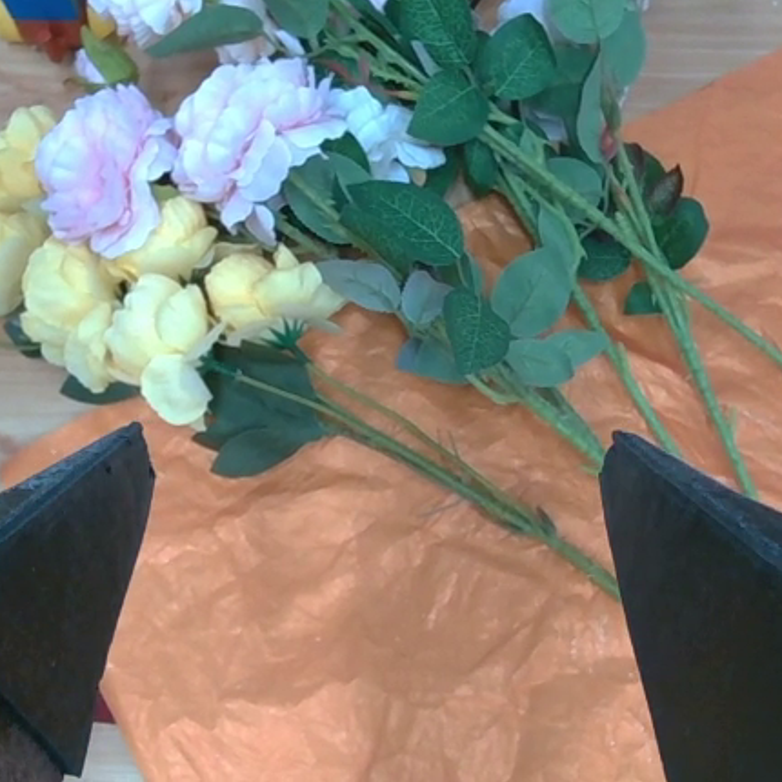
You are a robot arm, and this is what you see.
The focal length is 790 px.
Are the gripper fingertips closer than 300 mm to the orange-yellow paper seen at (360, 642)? Yes
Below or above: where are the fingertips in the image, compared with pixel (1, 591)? Above
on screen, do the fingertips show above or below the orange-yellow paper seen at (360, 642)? Above
